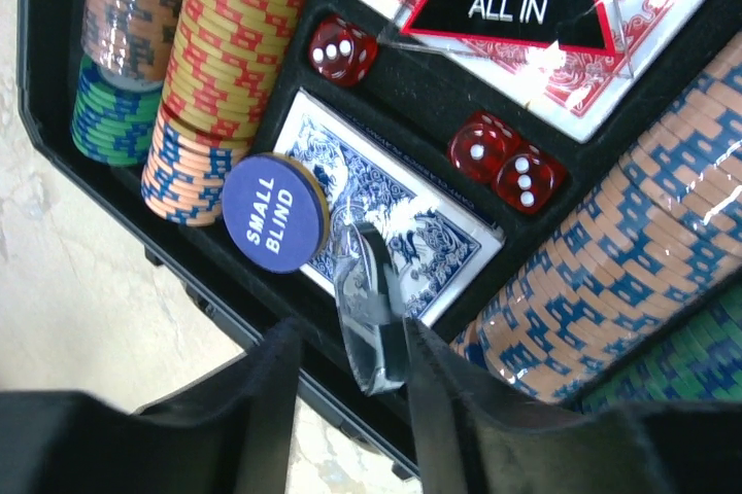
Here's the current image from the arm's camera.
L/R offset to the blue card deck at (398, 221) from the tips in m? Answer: 0.016 metres right
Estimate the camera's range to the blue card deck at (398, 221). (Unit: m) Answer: ~0.159 metres
